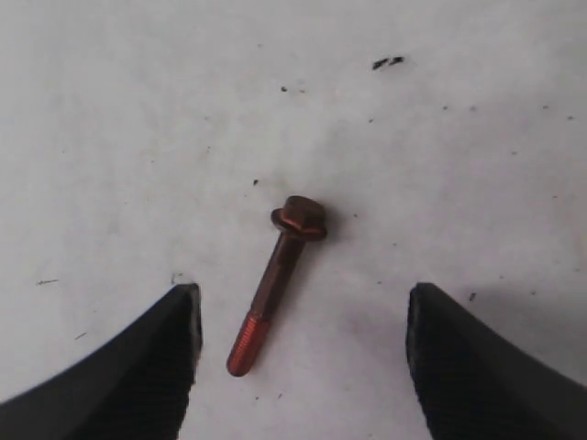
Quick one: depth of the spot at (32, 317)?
about 24.4cm
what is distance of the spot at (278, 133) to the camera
about 16.5cm
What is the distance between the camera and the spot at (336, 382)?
about 15.3cm
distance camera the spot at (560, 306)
about 12.0cm
